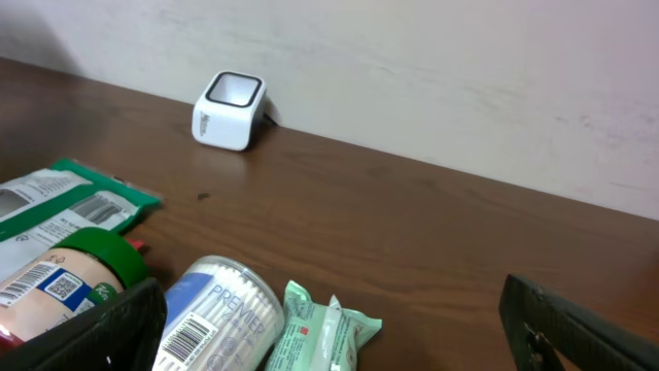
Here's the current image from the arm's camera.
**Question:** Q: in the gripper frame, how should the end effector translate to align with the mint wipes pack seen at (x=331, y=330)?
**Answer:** 0.3 cm right, 12.5 cm down

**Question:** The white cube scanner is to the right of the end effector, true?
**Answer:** no

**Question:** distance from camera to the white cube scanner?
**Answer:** ~49.3 cm

